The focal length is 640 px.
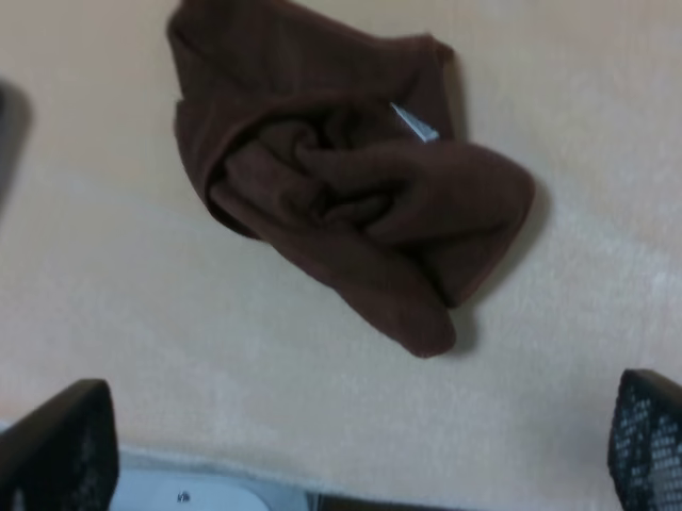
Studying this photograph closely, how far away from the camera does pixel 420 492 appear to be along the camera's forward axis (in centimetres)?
33.1

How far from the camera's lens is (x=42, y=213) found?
0.342 meters

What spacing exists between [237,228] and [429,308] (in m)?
0.103

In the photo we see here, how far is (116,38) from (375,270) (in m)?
0.177

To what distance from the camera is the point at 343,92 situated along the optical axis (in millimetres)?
306

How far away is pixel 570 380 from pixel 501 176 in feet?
0.362

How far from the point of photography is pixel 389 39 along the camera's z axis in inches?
12.36

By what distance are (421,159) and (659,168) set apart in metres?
0.124

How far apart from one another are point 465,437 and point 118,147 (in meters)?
0.232

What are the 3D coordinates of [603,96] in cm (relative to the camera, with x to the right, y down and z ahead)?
(12.9, -8.0, 31.7)

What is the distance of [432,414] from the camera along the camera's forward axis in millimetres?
328

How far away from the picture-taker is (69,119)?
0.334 m

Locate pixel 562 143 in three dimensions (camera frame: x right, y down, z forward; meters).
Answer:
(0.110, -0.057, 0.319)

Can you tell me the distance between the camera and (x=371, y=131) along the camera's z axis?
0.309 metres

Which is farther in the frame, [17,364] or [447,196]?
[17,364]

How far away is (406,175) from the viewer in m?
0.283

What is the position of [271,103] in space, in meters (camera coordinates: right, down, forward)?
(-0.032, -0.073, 0.301)

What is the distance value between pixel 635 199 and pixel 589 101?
0.053 metres

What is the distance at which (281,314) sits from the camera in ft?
1.096
